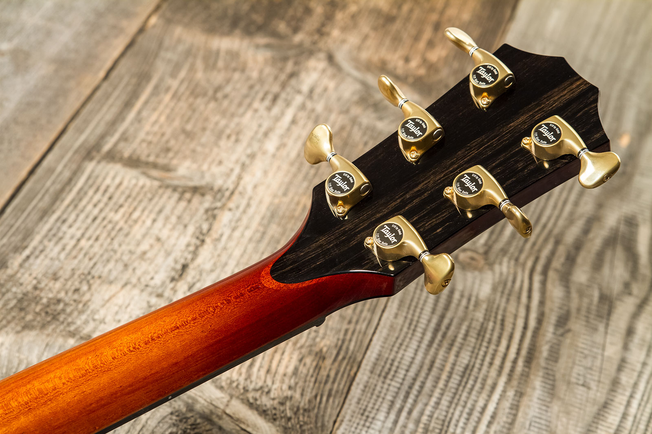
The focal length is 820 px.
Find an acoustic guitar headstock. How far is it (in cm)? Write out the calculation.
Pixel: (450, 169)
Endpoints: (270, 271), (596, 88)
Span in the image = sqrt((596 - 270)^2 + (271 - 88)^2) = 374 px
Real span: about 18.5 cm
Depth = focal length * real span / span in the image = 820 * 18.5 / 374 = 40.6 cm
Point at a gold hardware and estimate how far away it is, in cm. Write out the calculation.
Pixel: (570, 142)
Endpoints: (533, 129), (612, 175)
Span in the image = sqrt((612 - 533)^2 + (175 - 129)^2) = 91 px
Real span: about 4.3 cm
Depth = focal length * real span / span in the image = 820 * 4.3 / 91 = 38.7 cm
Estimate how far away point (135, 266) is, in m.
0.53
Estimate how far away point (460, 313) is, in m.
0.52
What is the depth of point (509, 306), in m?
0.52
